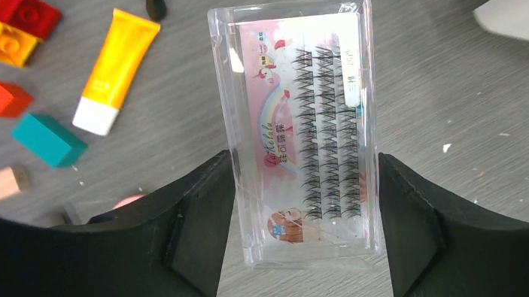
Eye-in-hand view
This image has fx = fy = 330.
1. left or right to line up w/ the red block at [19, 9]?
left
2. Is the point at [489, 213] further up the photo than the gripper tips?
no
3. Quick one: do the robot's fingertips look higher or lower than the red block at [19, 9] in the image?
lower
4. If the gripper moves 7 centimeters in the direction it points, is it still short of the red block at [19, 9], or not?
yes
